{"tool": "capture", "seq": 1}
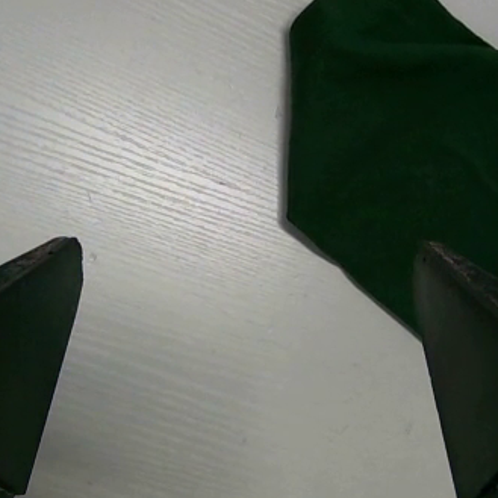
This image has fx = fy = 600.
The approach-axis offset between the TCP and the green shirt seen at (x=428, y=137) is 0.168 m.
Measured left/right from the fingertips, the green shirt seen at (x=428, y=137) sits 0.102 m to the right.
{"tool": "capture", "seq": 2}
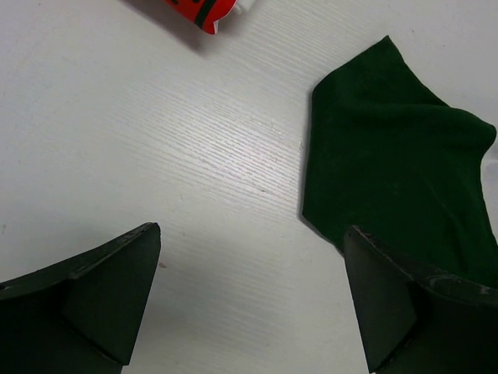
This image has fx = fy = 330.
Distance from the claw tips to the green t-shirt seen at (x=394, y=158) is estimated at 0.208 m.
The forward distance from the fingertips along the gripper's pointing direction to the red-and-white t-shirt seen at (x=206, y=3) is 0.158 m.
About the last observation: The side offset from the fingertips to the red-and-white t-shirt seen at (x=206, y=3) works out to 0.034 m to the left.
